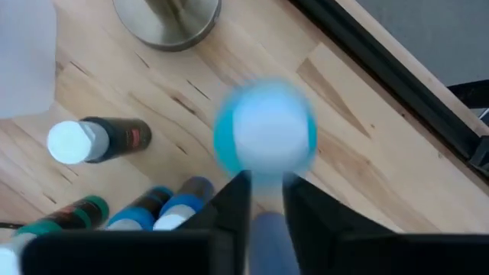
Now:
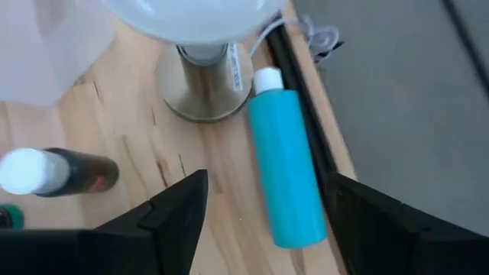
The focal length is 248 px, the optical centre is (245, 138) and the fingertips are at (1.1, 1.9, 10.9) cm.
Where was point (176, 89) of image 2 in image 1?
[148, 24]
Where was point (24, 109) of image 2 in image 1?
[31, 119]
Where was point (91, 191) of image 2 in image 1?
[135, 148]
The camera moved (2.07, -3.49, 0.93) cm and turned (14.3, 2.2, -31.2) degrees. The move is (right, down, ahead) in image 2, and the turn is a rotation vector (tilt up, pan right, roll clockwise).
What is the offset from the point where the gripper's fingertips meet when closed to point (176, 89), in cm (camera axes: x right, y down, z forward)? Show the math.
Match in image 1: (148, 24)
Lens distortion: small
Without the rotation = (148, 24) rotated by (-14.3, -2.2, 31.2) degrees = (199, 57)
Shift in y = 57 - 89 = -32 px
Pixels from centre = 57 - 138 = -81 px
Depth = (focal length * move down - pixels from centre * move ahead) / shift = (248 * (-3.49) - (-81) * 0.93) / (-32) = (-865.52 - (-75.33)) / (-32) = -790.19 / (-32) = 24.7 cm
Right of the camera = (x - centre x) * depth / focal length = (176 - 245) * 24.7 / 248 = -6.9 cm
Down from the camera = (y - centre y) * depth / focal length = (89 - 138) * 24.7 / 248 = -4.9 cm
Offset = (right, down, depth) - fingertips = (-6.9, -4.9, 24.7) - (1.1, 1.9, 10.9) = (-8.0, -6.8, 13.8) cm
Is that point where the fingertips would close? no
